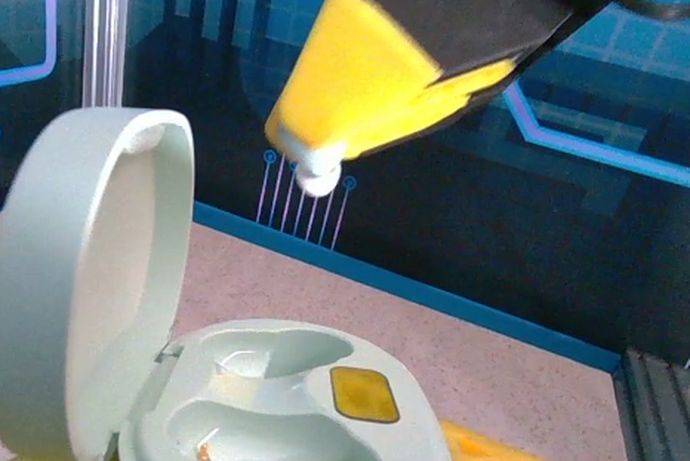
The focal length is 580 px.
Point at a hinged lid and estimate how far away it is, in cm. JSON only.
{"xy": [61, 381], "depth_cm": 5.2}
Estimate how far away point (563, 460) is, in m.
0.487
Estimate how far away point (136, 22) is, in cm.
75.0
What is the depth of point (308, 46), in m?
0.142
